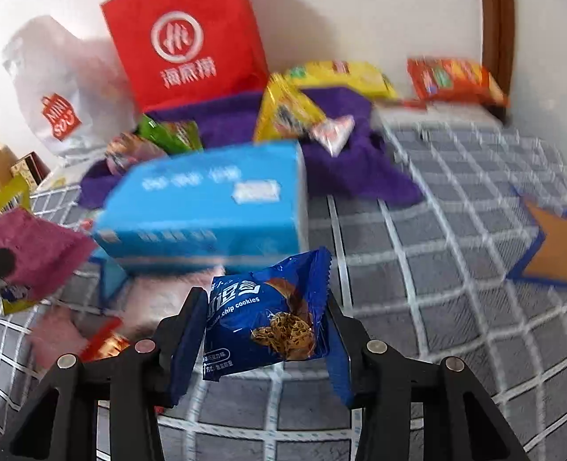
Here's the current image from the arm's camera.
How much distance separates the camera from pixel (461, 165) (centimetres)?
23.6 centimetres
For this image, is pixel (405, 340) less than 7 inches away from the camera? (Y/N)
Y
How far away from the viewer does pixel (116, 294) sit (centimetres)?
19.1 centimetres
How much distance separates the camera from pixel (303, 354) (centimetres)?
9.8 centimetres
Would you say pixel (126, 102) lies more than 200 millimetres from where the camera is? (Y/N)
Y
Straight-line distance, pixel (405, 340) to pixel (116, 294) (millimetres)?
215 millimetres
